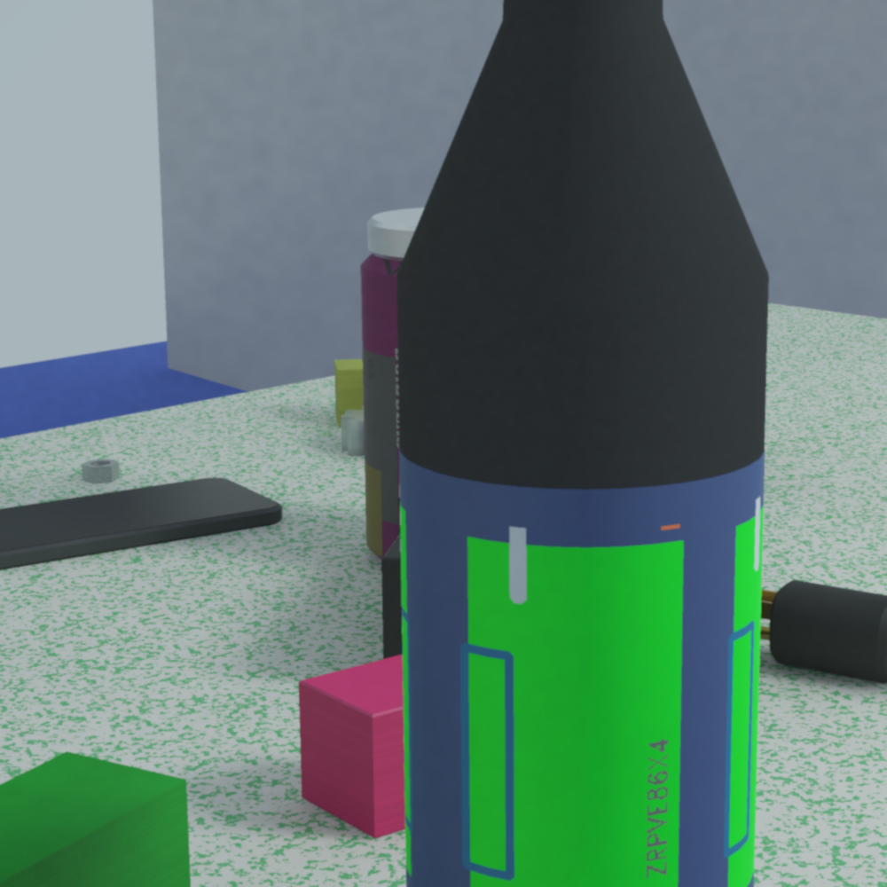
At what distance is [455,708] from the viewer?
16.18 inches

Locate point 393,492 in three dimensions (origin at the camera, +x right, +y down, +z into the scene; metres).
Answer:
(-0.021, 0.020, 0.847)

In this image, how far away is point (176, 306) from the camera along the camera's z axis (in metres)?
5.881

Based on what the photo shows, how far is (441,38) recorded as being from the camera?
469.8 cm

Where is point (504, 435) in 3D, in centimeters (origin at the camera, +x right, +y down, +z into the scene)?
(1.2, -0.2, 39.1)

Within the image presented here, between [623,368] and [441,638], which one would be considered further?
[441,638]

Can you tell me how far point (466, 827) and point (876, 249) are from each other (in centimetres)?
344.7

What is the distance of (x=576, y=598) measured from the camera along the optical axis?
394mm

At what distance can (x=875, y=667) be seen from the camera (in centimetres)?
71.0

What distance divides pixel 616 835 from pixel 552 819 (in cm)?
1.3

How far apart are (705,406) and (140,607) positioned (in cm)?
46.1

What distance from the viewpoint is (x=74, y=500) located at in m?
0.947

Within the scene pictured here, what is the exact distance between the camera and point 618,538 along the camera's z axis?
392 mm

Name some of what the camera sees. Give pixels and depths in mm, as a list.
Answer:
- plug (828,629): 717 mm

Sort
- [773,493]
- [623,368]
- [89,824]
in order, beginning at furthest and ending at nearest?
[773,493], [89,824], [623,368]

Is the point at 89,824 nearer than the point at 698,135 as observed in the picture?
No

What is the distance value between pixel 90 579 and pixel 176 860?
1.124 ft

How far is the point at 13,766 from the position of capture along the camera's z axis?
0.652 metres
